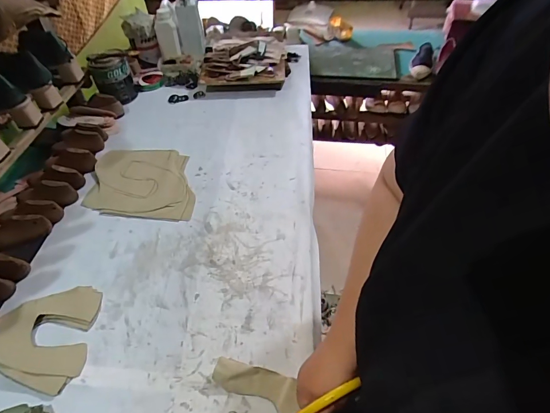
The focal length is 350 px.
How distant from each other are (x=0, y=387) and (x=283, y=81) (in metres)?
0.966

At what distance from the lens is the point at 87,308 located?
0.601 m

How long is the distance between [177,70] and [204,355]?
35.78 inches

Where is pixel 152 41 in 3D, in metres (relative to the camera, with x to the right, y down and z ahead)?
(-0.409, -0.549, 1.132)

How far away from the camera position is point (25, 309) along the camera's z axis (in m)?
0.590

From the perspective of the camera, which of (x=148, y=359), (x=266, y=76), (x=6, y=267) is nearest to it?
(x=148, y=359)

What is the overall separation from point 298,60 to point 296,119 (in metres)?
0.332

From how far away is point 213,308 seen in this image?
606 mm

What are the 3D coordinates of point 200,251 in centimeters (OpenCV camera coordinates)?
(-15.0, 8.9, 68.2)

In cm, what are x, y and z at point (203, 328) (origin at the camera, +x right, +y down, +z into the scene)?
(-12.3, 20.6, 58.1)

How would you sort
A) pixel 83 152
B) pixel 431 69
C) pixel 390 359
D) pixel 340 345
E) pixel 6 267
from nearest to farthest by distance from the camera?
pixel 390 359 < pixel 340 345 < pixel 6 267 < pixel 83 152 < pixel 431 69

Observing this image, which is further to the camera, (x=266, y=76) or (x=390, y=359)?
(x=266, y=76)

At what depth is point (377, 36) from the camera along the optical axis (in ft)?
6.232

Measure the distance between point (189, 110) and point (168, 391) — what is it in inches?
29.94

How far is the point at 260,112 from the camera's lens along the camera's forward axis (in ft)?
3.295

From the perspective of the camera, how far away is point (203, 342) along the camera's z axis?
22.21 inches

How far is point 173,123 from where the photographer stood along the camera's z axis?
97.3 cm

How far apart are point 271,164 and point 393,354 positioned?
61.7 centimetres

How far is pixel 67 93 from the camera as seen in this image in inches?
37.21

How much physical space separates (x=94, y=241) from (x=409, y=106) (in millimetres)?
1434

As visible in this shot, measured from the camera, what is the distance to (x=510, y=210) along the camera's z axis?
8.45 inches

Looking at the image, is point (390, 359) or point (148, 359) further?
point (148, 359)
